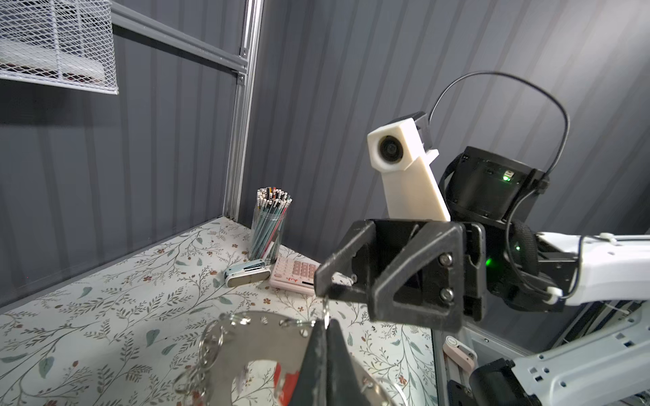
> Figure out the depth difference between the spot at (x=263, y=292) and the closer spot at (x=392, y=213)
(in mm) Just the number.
332
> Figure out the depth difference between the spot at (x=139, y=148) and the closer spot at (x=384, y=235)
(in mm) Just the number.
304
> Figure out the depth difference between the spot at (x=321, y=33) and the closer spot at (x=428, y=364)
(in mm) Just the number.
101
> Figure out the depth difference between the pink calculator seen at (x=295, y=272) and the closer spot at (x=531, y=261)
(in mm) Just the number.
374
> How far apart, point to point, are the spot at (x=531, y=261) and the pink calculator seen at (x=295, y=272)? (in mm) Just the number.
480
